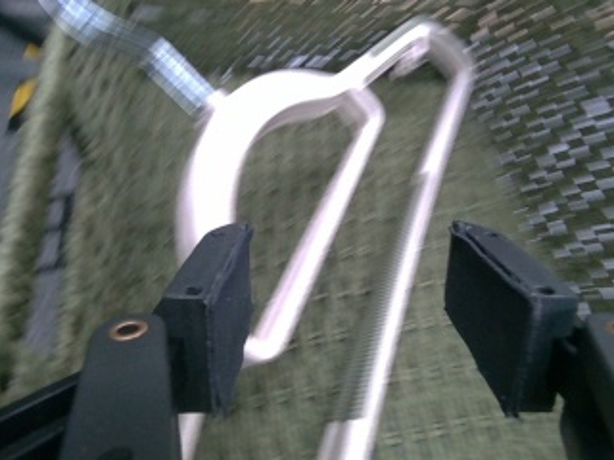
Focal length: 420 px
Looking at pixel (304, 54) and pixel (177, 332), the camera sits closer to pixel (177, 332).
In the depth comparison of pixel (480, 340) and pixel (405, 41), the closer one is pixel (480, 340).
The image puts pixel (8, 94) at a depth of 41 in.
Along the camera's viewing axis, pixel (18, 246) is 4 in out.
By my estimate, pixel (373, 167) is 11 in from the camera.
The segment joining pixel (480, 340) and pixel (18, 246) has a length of 4 in.
